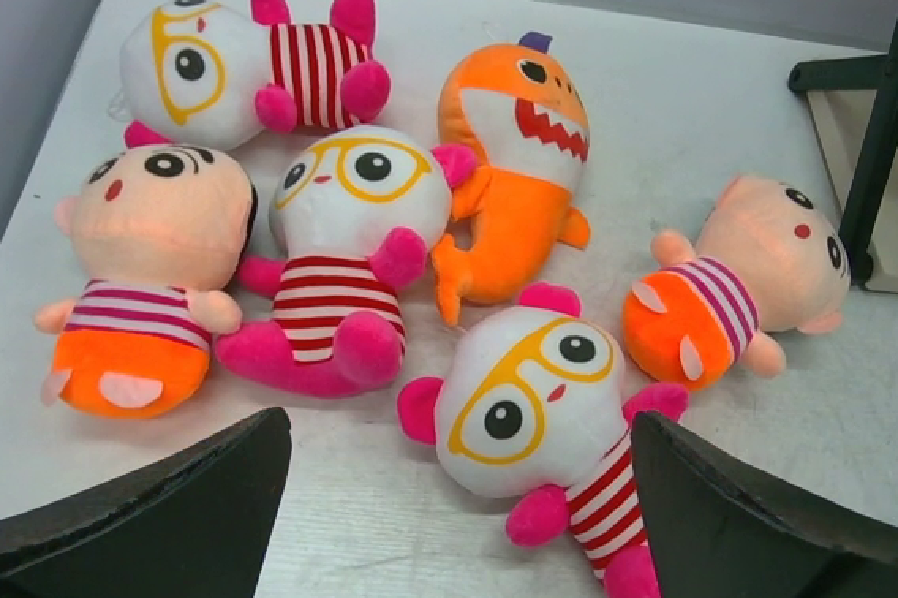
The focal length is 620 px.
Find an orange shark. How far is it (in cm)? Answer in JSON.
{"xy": [511, 171], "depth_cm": 42.6}
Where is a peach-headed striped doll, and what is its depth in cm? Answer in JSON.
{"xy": [147, 266], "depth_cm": 34.7}
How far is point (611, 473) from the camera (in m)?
0.340
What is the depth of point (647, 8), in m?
0.637
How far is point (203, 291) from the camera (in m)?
0.361
